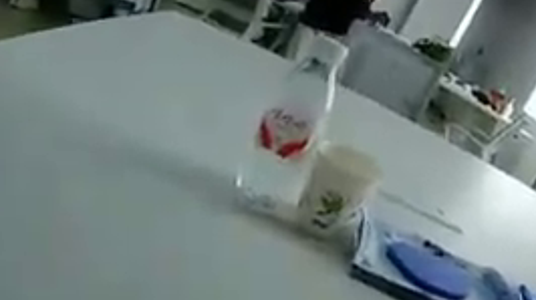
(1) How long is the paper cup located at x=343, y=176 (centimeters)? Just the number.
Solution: 8.8
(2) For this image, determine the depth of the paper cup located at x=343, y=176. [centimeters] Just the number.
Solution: 38.5
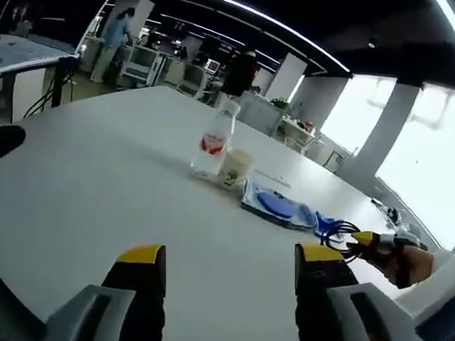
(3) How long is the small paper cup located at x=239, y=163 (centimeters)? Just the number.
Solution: 9.0
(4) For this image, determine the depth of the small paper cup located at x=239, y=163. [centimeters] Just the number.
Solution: 39.3
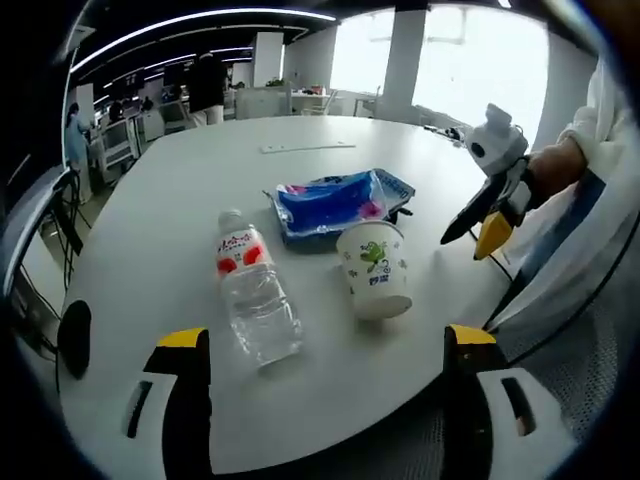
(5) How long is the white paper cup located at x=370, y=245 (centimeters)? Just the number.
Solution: 9.3
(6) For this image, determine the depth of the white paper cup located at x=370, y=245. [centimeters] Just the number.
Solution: 19.0
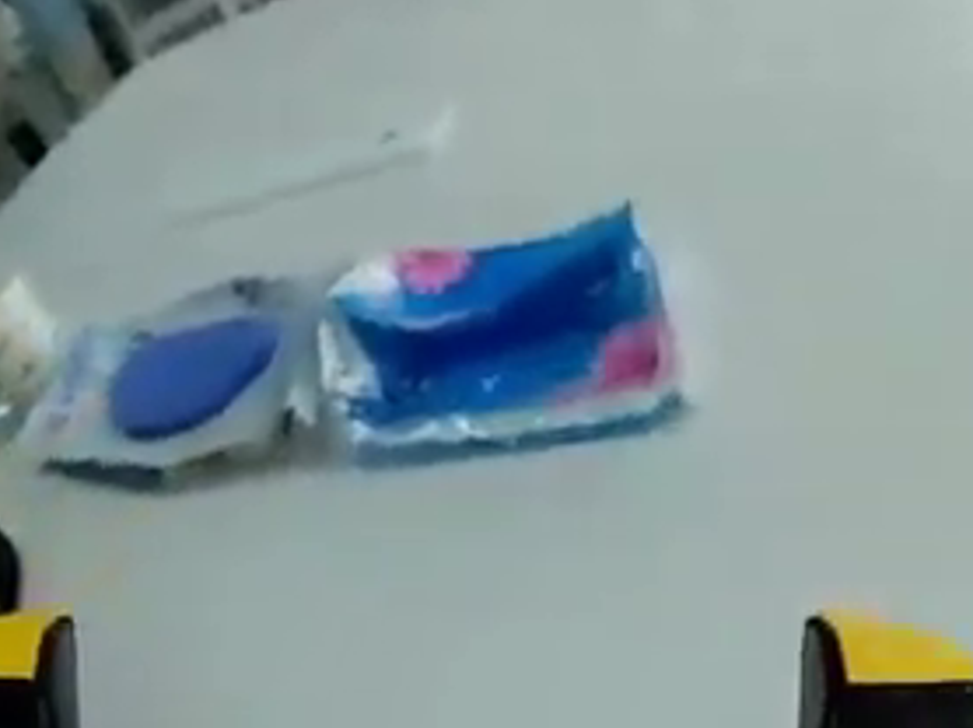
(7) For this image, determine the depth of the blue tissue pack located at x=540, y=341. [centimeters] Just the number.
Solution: 27.5
